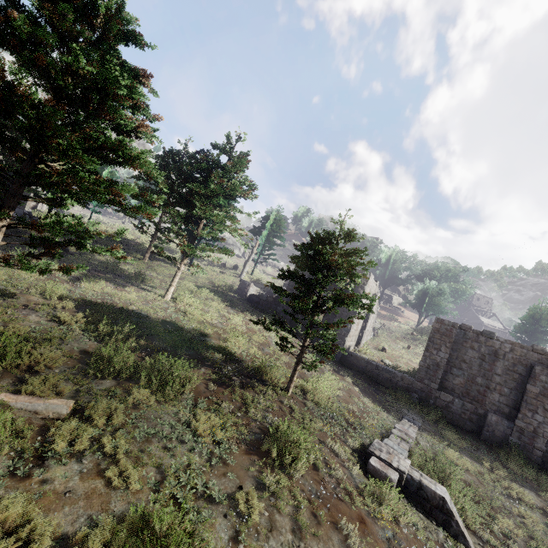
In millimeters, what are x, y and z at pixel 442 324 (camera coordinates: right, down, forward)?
(10736, 3196, 17484)

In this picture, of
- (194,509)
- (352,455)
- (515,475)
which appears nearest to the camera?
(194,509)

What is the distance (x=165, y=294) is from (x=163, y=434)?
11.6m

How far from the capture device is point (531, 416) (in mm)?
14438

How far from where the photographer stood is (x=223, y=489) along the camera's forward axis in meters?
6.40

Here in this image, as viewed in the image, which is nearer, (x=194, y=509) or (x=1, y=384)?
(x=194, y=509)

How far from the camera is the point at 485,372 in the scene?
16.1m

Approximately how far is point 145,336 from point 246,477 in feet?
23.6

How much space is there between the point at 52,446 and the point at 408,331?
38.4 m

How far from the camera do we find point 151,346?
10844 mm

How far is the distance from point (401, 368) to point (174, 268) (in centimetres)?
2271

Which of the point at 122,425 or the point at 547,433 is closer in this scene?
the point at 122,425

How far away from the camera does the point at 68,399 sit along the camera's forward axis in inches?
274

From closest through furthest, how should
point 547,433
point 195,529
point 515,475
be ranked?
point 195,529, point 515,475, point 547,433

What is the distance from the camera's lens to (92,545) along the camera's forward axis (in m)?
4.31

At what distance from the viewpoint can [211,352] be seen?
41.0ft

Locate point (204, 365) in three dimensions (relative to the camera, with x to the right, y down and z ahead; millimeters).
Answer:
(-2895, 3783, 11367)

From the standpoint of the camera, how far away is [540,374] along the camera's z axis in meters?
14.6

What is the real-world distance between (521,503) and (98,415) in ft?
52.1

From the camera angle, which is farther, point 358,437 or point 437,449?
point 437,449

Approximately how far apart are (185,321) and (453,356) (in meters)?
16.4

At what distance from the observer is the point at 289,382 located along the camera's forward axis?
38.1ft

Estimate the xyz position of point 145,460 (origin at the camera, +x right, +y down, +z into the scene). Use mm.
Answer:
(-2905, 4227, 6219)
